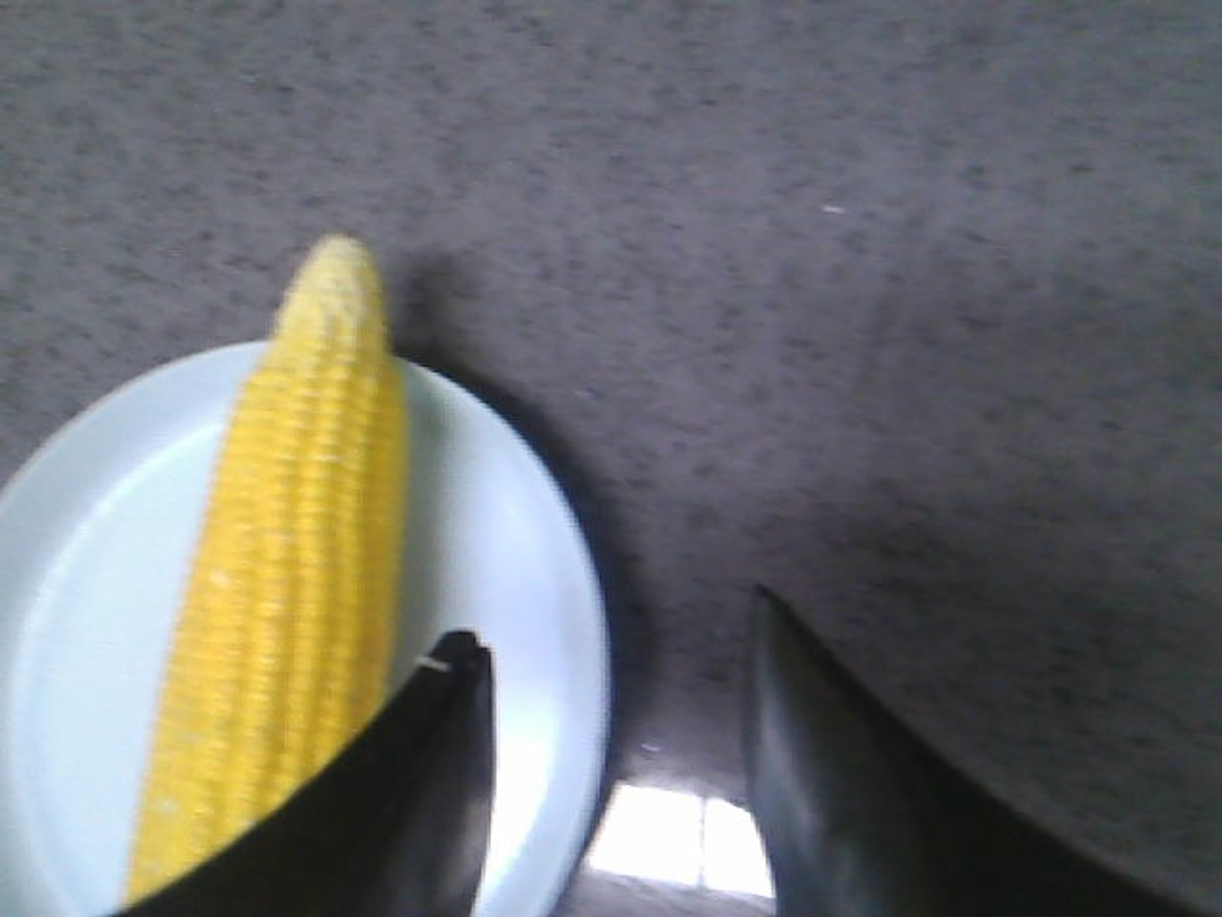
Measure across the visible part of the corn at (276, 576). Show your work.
Actual size ≈ 4.2 cm
Opposite edges: (196, 558), (393, 604)
Size in the image = sqrt((393 - 196)^2 + (604 - 558)^2) = 202 px
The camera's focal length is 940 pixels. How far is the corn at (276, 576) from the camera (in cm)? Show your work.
Distance from the camera = focal length * actual size / size in the image = 940 * 4.2 / 202 = 19.5 cm
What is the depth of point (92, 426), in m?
0.256
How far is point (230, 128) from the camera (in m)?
0.290
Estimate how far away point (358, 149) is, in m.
0.279
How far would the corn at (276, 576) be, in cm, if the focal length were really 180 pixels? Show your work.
Distance from the camera = focal length * actual size / size in the image = 180 * 4.2 / 202 = 3.7 cm
